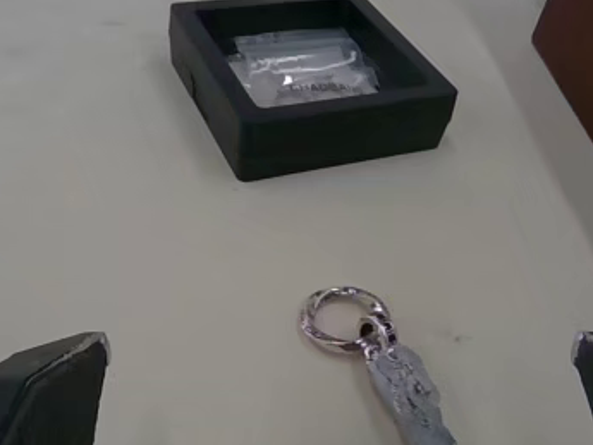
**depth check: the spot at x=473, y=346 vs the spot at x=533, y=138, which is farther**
the spot at x=533, y=138

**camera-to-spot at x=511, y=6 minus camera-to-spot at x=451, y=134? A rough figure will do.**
~3 inches

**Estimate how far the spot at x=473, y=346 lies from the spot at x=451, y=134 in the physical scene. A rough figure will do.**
~3 inches

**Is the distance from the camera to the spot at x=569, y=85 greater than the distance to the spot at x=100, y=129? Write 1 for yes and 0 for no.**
1

